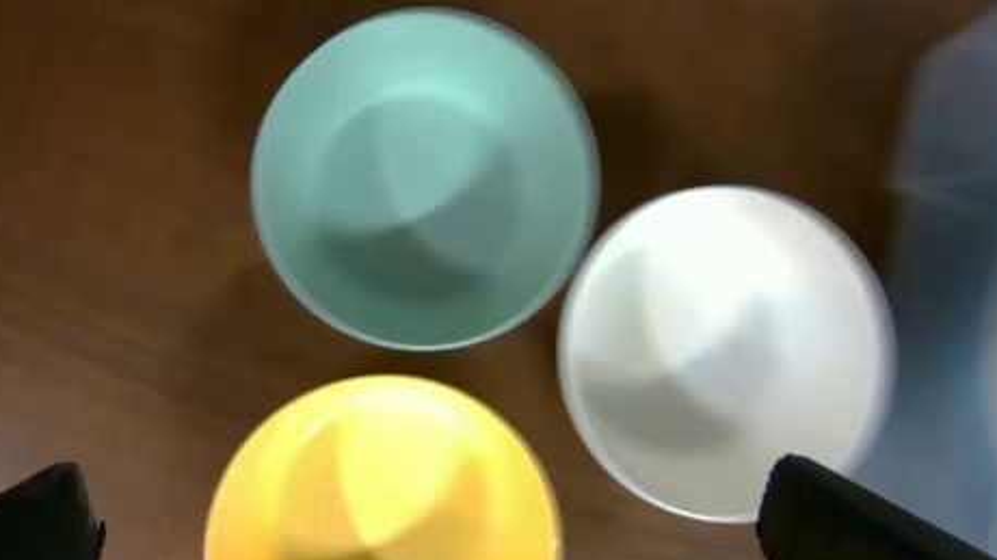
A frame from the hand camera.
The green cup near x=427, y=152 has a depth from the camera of 0.293m.
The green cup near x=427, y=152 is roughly 0.128m across.
